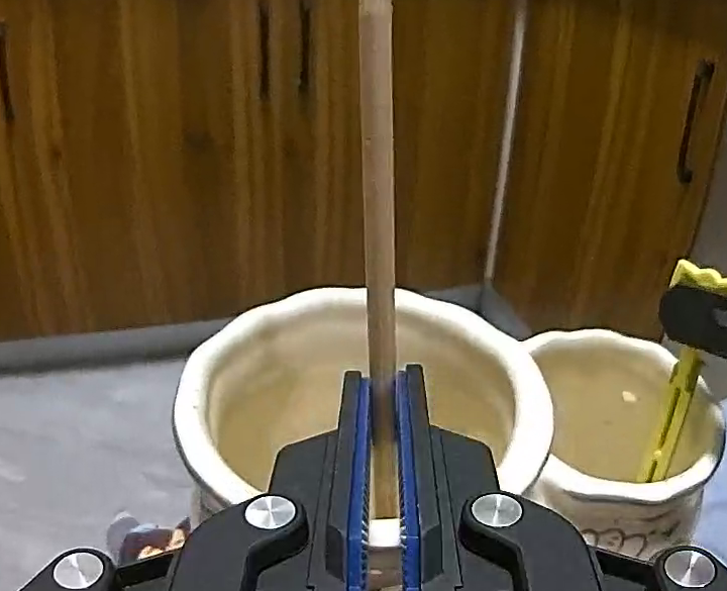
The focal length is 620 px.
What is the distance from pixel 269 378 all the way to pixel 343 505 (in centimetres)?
8.0

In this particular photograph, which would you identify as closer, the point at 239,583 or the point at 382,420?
the point at 239,583

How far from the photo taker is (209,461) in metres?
0.119

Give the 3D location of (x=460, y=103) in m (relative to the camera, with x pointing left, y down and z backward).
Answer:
(-0.167, -0.329, -1.024)

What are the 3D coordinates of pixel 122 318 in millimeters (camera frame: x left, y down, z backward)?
(432, 47, -1060)

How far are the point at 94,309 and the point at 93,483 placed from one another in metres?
0.312

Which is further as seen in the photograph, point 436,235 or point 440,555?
point 436,235

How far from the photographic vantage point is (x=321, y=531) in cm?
8.1

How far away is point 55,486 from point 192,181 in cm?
54.2

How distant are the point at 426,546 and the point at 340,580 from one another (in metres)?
0.012

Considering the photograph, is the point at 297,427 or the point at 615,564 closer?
the point at 615,564

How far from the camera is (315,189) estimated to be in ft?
3.392

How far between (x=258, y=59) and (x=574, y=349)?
806 mm

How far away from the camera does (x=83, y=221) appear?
939 mm

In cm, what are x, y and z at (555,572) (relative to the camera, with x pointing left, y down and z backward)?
(-2.3, 3.4, -6.8)

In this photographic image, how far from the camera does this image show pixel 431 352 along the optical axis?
0.545ft

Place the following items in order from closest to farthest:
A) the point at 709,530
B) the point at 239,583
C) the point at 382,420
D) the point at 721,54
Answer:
the point at 239,583
the point at 382,420
the point at 709,530
the point at 721,54

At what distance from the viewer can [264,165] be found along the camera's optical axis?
98.2 cm

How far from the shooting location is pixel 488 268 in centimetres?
123.8

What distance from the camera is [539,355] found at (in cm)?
21.1

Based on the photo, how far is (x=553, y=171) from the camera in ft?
3.146

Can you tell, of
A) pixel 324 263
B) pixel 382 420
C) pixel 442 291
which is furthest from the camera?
pixel 442 291

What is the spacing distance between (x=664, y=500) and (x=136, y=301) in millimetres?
1020
